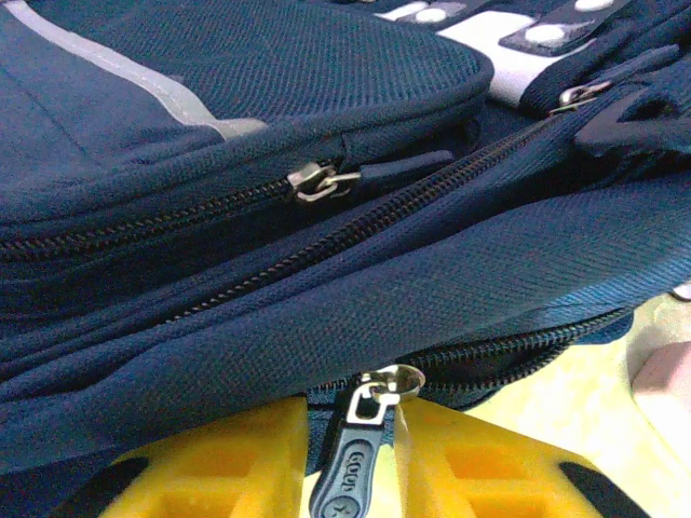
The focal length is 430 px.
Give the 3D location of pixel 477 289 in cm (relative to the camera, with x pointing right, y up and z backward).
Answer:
(2.0, -0.5, -6.6)

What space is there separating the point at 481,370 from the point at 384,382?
22 millimetres

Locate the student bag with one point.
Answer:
(324,108)

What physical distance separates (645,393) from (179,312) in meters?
0.337

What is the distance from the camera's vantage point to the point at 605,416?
0.960 feet

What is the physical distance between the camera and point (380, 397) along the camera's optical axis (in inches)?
3.21

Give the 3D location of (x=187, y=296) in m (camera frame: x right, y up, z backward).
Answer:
(-0.029, -0.007, -0.076)

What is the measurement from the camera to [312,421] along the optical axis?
0.285 feet

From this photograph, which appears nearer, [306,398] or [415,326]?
[415,326]

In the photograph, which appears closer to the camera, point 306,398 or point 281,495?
point 281,495

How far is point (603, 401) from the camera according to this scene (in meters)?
0.297

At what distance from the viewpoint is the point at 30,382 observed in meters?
0.070

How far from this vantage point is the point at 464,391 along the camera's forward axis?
0.091 meters

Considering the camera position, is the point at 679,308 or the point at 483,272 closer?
the point at 483,272

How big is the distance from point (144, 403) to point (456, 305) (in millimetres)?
51

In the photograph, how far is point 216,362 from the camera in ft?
0.218

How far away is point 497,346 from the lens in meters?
0.082

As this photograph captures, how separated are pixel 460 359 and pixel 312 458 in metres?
0.039
